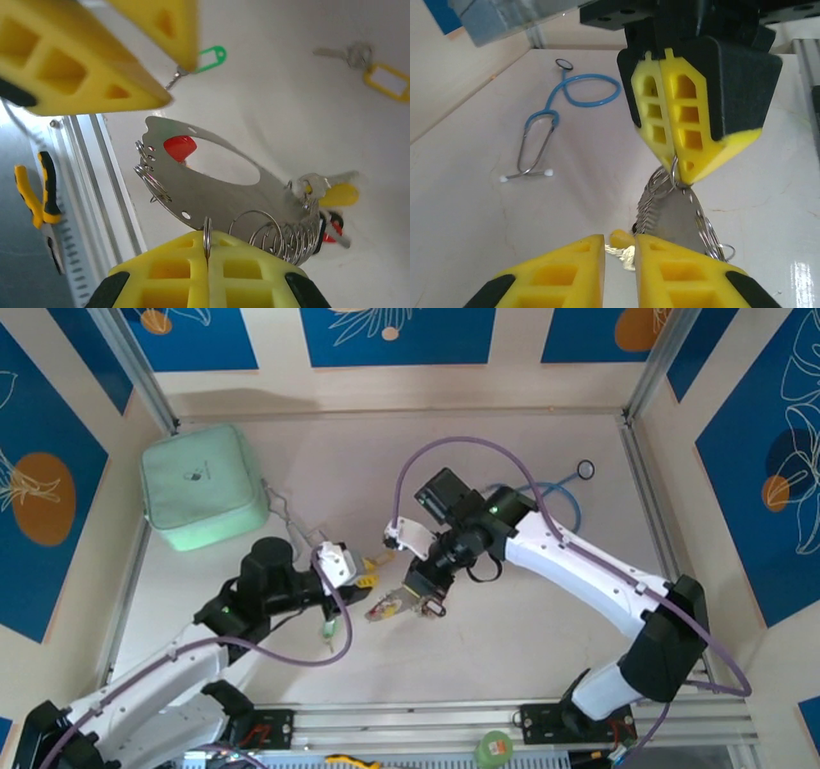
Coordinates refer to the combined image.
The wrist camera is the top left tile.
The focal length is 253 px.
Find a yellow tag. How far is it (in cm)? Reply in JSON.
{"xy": [340, 195], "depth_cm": 23.8}
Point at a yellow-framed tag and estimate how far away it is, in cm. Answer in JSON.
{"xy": [384, 80], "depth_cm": 23.1}
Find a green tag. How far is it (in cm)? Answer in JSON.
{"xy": [211, 59], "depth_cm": 28.4}
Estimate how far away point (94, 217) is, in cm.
32.3
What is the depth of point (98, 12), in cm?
33.3
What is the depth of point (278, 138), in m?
0.259
